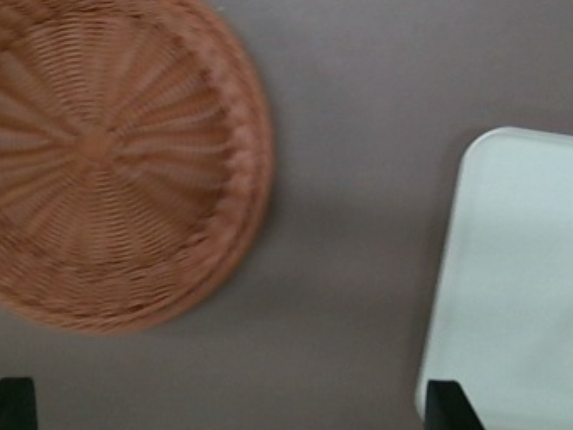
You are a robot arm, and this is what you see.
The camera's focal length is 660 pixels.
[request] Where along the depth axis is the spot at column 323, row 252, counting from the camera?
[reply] 56.5 cm
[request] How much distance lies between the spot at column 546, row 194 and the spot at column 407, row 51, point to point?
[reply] 16.4 cm
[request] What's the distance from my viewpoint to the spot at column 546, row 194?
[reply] 53.9 cm
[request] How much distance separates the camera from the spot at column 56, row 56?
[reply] 53.0 cm
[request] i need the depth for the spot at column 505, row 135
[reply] 53.1 cm
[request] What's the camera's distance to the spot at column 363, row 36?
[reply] 52.5 cm
